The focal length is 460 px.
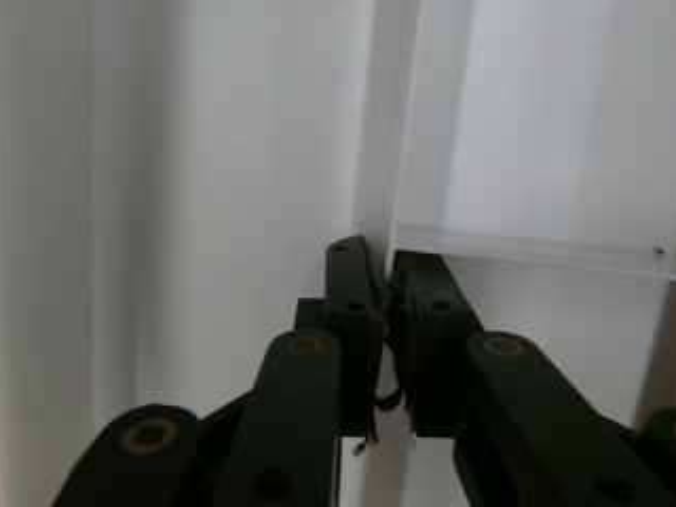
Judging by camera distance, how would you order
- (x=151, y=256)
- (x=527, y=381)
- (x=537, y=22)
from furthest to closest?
(x=151, y=256), (x=537, y=22), (x=527, y=381)

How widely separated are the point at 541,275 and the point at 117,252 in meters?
0.165

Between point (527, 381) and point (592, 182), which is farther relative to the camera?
point (592, 182)

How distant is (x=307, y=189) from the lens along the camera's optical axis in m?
0.176

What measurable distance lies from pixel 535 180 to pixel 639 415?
0.349 feet

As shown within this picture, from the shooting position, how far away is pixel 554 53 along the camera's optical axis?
154mm

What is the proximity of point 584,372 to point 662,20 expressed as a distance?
0.132m

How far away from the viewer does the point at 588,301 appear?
173mm

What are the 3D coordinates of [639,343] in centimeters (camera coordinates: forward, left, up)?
(17.6, -11.7, -3.5)

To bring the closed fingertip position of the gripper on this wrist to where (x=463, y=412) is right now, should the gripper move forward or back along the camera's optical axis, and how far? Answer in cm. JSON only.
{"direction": "back", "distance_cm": 3.7}

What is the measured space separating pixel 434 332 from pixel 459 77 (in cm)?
10.8

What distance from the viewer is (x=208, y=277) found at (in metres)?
0.183

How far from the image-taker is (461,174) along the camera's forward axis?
0.530ft

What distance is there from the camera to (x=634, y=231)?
0.165m

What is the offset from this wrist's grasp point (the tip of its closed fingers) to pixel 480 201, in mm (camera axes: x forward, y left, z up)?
(49, -40, 26)

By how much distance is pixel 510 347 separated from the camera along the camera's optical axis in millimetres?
74

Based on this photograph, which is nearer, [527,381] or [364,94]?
[527,381]

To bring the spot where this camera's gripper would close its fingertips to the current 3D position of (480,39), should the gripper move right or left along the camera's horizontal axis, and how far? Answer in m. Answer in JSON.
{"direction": "right", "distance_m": 0.038}

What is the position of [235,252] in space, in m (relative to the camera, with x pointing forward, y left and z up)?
(0.181, 0.040, 0.000)

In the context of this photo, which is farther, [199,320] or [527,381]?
[199,320]

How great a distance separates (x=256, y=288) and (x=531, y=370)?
13.1cm

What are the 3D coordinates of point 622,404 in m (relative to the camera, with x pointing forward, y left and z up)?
(0.182, -0.114, -0.060)

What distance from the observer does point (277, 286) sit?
0.183m

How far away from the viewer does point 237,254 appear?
18.1 cm

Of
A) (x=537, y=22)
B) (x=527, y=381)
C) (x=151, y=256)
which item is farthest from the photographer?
(x=151, y=256)

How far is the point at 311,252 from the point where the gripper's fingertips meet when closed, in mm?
70

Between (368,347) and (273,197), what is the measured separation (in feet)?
0.353
